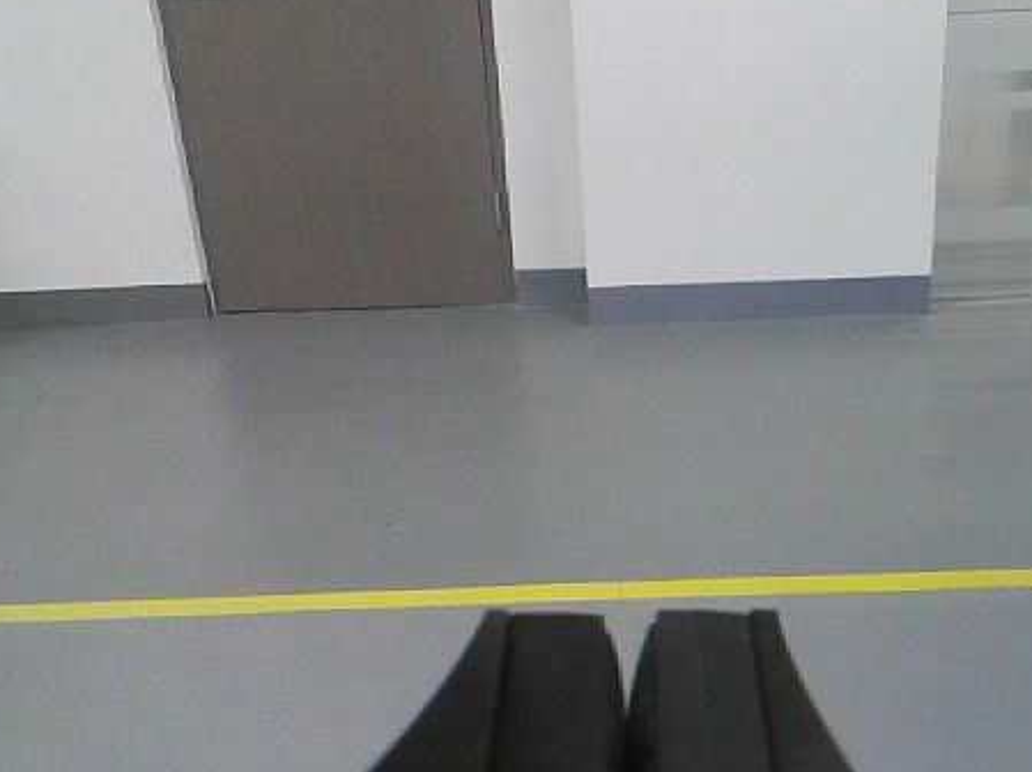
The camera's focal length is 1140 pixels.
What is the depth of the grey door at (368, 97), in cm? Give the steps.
True size ~ 88.9 cm
Edge pixels: (178, 114), (494, 86)
Apparent size = sqrt((494 - 178)**2 + (114 - 86)**2) = 317 px
Depth = focal length * true size / apparent size = 1140 * 88.9 / 317 = 319.7 cm
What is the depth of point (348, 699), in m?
1.623
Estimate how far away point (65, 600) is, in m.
1.921
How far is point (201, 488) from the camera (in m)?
2.307
